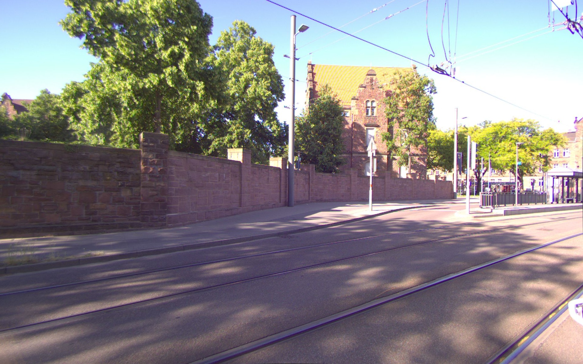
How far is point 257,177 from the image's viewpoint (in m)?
14.4

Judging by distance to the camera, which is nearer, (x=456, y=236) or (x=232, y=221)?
(x=456, y=236)

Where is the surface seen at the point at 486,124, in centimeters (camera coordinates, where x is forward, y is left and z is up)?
(5199, -3358, 992)

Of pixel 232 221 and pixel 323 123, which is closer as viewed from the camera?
pixel 232 221

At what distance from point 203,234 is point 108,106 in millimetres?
10849

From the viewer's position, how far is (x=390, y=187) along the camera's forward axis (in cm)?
2828

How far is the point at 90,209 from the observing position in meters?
8.13

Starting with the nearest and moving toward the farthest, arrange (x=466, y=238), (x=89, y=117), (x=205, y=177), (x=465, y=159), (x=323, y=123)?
(x=466, y=238) < (x=205, y=177) < (x=89, y=117) < (x=465, y=159) < (x=323, y=123)

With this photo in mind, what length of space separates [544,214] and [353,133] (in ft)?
93.9

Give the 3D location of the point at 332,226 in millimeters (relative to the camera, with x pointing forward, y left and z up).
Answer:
(10853, -1387, -1459)

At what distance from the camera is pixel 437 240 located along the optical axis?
8.39 metres

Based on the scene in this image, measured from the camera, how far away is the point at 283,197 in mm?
17040

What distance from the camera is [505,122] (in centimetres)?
4774

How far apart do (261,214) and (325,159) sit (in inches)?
553

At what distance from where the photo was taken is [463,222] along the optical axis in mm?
12312

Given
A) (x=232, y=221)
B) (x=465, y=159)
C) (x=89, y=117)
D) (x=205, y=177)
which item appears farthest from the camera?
(x=465, y=159)

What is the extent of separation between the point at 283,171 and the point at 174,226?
8770 mm

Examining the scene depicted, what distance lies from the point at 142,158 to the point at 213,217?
325 cm

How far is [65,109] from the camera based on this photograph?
16556 mm

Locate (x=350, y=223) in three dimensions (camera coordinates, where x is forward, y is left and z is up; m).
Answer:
(11.44, -2.16, -1.45)

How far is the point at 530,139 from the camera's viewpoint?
155 feet

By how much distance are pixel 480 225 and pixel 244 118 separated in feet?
86.8
